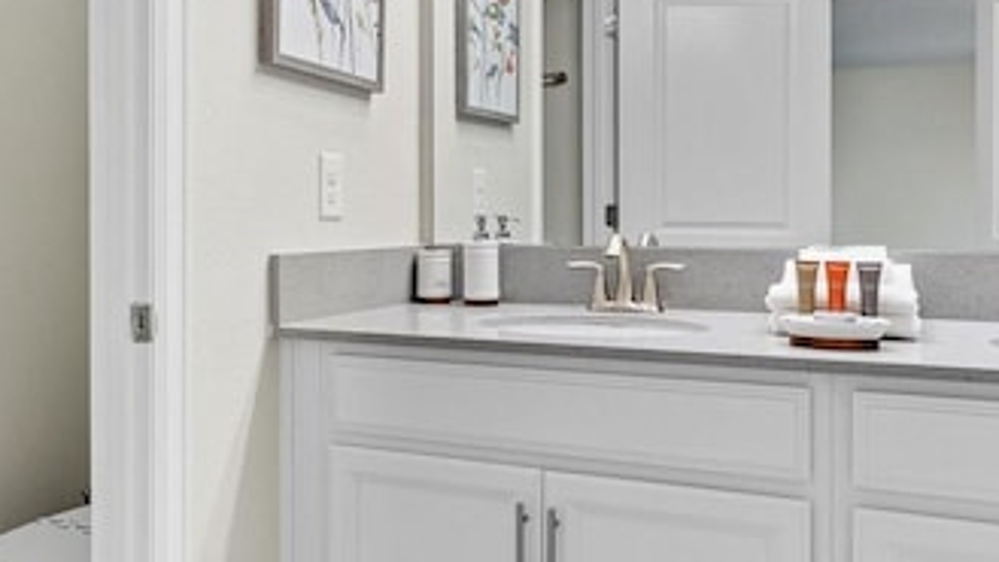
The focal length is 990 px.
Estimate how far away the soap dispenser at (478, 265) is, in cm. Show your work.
Edges: (481, 214), (481, 306)
True span ≈ 18.5 cm
Span in the image = 306 - 214 = 92 px
Distance from the camera = focal length × true span / span in the image = 990 × 18.5 / 92 = 199.1 cm
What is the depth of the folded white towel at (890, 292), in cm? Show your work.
Edges: (764, 298), (920, 311)
True span ≈ 23.7 cm
Span in the image = √((920 - 764)² + (311 - 298)²) = 157 px
Distance from the camera = focal length × true span / span in the image = 990 × 23.7 / 157 = 149.4 cm
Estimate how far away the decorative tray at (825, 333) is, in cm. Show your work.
Edges: (776, 327), (887, 333)
True span ≈ 15.5 cm
Span in the image = √((887 - 776)² + (333 - 327)²) = 111 px
Distance from the camera = focal length × true span / span in the image = 990 × 15.5 / 111 = 138.2 cm
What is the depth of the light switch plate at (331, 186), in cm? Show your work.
Edges: (332, 150), (331, 222)
True span ≈ 12.8 cm
Span in the image = √((332 - 331)² + (222 - 150)²) = 72 px
Distance from the camera = focal length × true span / span in the image = 990 × 12.8 / 72 = 176.0 cm
